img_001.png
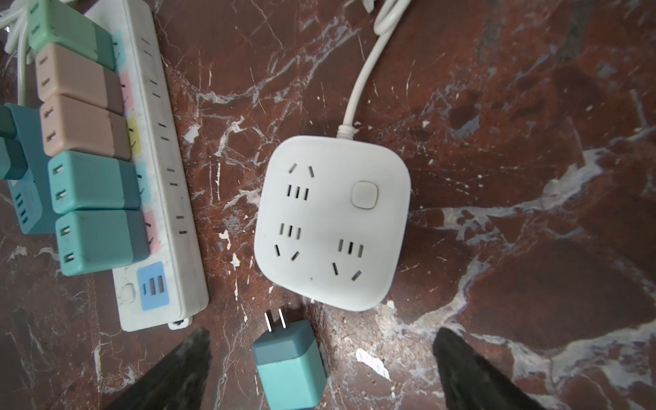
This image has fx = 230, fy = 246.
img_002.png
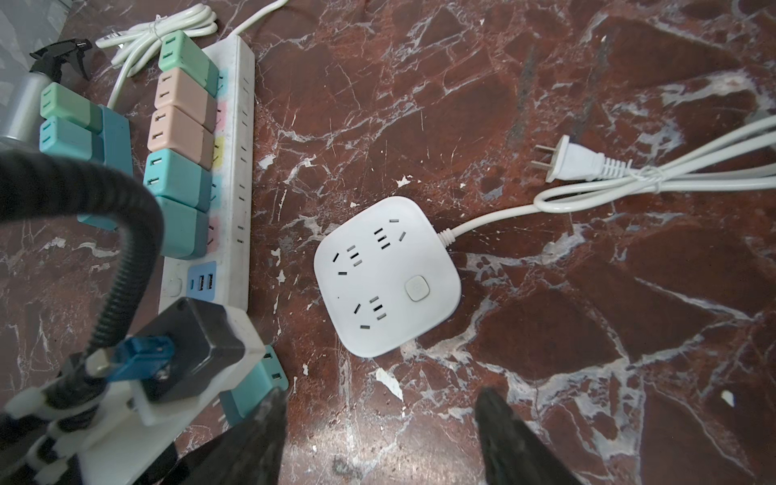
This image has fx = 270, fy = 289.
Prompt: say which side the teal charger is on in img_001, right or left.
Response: Left

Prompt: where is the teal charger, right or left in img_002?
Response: Left

